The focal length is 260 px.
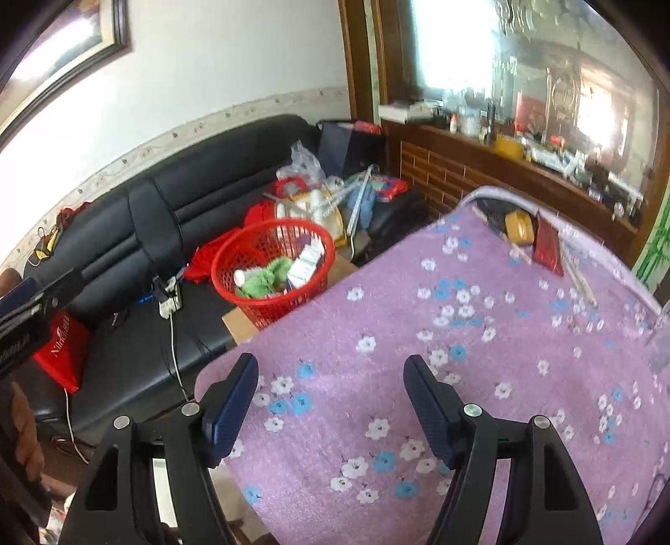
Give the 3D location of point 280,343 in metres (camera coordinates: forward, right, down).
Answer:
(0.329, -0.066, 0.071)

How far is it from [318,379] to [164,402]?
804mm

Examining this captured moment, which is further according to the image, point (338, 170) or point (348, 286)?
point (338, 170)

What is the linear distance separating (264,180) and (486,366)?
1.183m

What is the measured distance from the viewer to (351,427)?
24.9 centimetres

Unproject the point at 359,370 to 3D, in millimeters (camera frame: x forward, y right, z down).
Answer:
(296, 35, 97)

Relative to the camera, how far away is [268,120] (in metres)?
1.092

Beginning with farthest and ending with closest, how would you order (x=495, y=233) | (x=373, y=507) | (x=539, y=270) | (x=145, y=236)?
(x=145, y=236) > (x=495, y=233) > (x=539, y=270) > (x=373, y=507)

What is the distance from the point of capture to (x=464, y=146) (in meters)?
0.758

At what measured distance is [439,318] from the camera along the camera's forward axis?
0.334 metres

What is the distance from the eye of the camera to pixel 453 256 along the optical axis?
1.367ft

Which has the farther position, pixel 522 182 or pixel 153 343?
pixel 153 343

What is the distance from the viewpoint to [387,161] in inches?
48.03

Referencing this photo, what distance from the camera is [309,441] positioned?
0.241 m

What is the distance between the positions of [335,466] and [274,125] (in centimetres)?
135.7

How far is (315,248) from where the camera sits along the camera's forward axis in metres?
0.435

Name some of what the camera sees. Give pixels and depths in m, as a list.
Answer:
- red basket [268,252]: 0.508 m
- green cloth [264,281]: 0.440 m
- yellow tape roll [519,227]: 0.398 m

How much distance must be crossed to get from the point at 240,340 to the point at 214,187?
2.768ft
